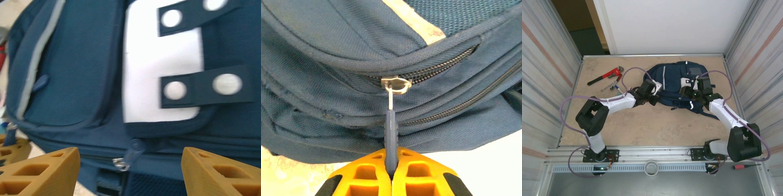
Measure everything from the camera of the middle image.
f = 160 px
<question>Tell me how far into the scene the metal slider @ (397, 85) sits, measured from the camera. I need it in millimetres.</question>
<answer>Somewhere near 77 mm.</answer>
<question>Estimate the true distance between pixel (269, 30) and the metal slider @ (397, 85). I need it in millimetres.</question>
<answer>roughly 73 mm</answer>
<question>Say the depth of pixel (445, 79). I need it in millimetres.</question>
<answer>Approximately 85 mm.</answer>
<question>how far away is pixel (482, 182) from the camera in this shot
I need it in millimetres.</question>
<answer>About 144 mm.</answer>
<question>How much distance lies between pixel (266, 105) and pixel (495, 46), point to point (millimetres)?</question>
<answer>I get 135 mm.</answer>
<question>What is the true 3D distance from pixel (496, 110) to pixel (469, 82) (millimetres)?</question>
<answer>Roughly 41 mm in a straight line.</answer>
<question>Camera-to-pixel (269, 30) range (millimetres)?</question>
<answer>Maybe 82 mm.</answer>
